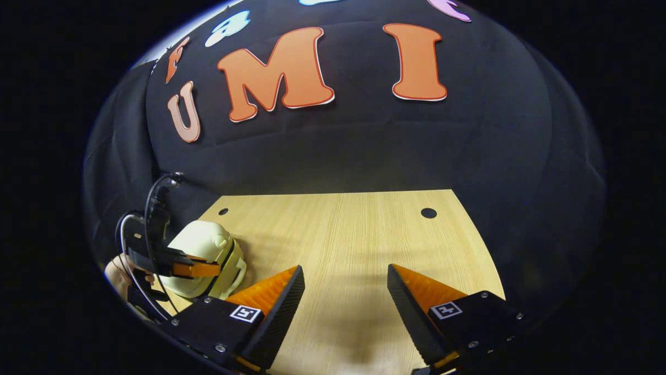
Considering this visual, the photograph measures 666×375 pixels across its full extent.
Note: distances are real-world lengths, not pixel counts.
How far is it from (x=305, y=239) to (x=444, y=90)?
2.056 ft

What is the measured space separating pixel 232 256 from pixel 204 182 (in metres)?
0.56

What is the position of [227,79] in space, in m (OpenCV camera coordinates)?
(-0.337, -0.390, 0.386)

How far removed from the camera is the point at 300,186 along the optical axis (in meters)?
0.67

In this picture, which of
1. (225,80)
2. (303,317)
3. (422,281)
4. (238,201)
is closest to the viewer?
(422,281)

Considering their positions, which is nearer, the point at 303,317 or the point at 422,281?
the point at 422,281

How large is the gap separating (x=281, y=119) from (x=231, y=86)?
23.1 centimetres

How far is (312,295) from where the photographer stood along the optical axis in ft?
1.09

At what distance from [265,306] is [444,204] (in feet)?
2.00

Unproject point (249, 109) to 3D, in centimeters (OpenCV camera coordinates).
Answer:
(-26.3, -27.7, 46.3)

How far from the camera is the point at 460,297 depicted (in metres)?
0.07

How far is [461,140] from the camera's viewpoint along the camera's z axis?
430mm

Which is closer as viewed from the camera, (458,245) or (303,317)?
(303,317)

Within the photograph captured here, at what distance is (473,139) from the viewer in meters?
0.41

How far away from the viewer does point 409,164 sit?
1.744ft

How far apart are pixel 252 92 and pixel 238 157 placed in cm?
29.2

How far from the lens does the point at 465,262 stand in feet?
1.03

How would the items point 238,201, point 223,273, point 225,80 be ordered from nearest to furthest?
1. point 223,273
2. point 225,80
3. point 238,201

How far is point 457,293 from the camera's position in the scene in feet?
0.24

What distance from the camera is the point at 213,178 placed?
2.305 feet

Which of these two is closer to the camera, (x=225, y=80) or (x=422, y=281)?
(x=422, y=281)

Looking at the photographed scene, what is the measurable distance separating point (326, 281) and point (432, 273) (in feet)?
0.83

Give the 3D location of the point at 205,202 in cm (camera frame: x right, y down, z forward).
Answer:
(-69.0, 8.4, 77.4)
